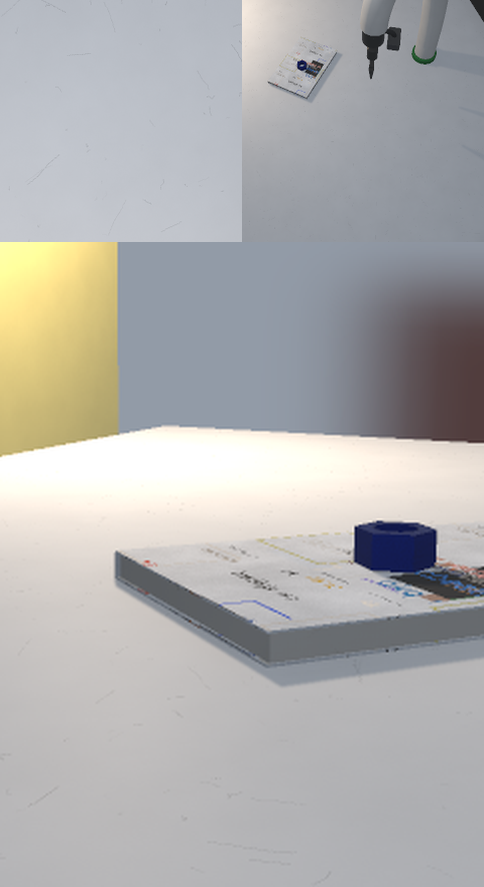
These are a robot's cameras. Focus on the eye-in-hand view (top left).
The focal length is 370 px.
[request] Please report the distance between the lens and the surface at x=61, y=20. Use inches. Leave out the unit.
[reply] 9.2
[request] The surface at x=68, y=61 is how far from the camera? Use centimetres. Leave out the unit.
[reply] 23.4
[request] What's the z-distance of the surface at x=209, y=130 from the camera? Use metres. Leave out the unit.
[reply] 0.242
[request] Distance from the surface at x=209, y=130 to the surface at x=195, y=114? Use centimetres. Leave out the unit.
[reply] 1.4
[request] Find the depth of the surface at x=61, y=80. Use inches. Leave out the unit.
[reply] 9.2
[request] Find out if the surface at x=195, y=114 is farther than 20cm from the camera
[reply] yes
